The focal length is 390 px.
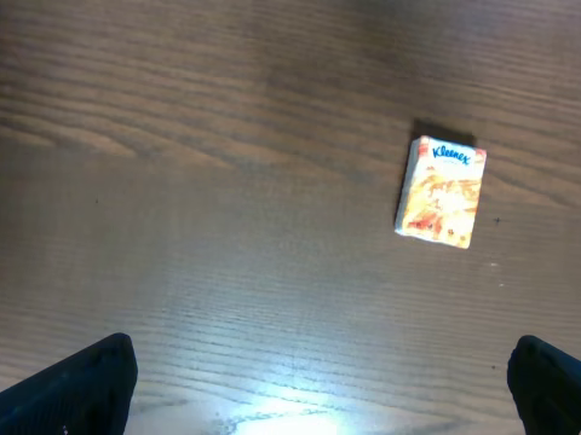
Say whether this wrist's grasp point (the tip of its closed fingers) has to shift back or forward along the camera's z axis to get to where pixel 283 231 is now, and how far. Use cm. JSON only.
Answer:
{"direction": "forward", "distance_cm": 21.2}

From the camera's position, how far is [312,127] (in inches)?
12.14

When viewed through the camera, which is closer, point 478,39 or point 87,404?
point 87,404

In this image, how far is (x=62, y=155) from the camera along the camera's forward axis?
1.019ft

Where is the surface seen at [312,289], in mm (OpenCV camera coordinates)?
(18, 56, 306)

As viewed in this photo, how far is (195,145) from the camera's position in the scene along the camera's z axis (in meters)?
0.309

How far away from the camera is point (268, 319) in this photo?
30.6cm

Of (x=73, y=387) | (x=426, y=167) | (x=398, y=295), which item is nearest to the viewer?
(x=73, y=387)

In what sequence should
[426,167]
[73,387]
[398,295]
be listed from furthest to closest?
[398,295] → [426,167] → [73,387]

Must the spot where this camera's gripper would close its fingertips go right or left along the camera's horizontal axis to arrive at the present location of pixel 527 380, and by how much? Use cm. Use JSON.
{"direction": "right", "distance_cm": 4.7}

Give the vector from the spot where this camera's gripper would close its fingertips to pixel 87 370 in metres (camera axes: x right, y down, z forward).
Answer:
(-0.047, -0.003, -0.013)

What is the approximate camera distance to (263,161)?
0.308 meters

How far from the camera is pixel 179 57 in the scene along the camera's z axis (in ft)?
1.020

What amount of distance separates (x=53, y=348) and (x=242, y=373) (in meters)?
0.143

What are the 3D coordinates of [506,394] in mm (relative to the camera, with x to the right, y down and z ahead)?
(175, 143, 302)

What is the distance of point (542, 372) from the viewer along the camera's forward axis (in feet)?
0.258

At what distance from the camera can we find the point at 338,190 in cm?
30.7

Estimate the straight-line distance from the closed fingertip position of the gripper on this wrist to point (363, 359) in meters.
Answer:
0.229

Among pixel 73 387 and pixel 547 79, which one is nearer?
pixel 73 387

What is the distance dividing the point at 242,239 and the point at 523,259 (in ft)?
0.741

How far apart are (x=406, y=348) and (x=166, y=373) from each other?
0.186m

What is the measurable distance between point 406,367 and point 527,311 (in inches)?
4.30

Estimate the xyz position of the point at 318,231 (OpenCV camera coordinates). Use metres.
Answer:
(0.023, 0.011, 0.307)

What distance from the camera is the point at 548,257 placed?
0.304 m

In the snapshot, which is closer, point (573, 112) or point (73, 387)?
point (73, 387)

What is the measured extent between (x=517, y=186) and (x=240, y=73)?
240mm

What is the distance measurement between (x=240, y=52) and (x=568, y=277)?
320mm
